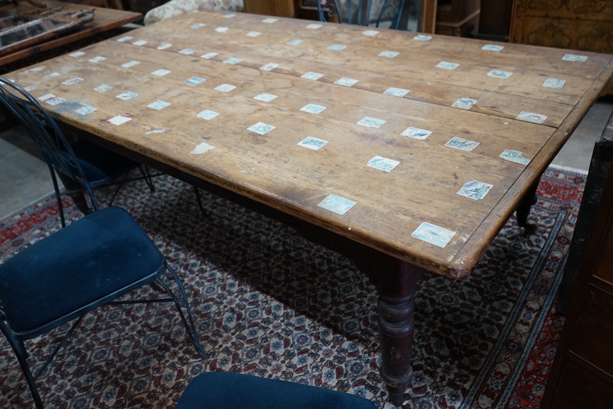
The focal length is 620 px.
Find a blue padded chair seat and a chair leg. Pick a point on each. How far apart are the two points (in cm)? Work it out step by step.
Blue padded chair seat: at (99, 162), depth ≈ 272.9 cm
Chair leg: at (187, 307), depth ≈ 231.4 cm
Gap in the image plane ≈ 73.6 cm
Depth gap = 272.9 − 231.4 = 41.5 cm
Straight-line distance = √(gap in the image plane² + depth gap²) = √(73.6² + 41.5²) = 84.5 cm
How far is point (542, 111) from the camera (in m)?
2.013
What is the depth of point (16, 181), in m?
3.703
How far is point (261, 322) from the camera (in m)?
2.513
